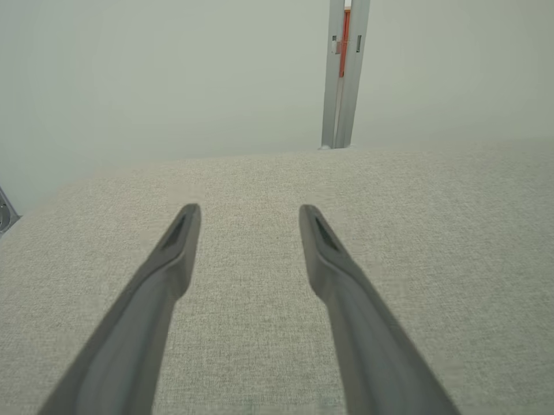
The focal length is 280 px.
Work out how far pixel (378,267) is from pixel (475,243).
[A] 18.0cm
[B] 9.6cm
B

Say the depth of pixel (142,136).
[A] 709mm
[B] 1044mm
A

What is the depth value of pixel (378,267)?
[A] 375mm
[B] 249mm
B

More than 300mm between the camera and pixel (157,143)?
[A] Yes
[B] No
A

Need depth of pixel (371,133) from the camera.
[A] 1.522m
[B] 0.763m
B

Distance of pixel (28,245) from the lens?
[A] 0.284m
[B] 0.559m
A

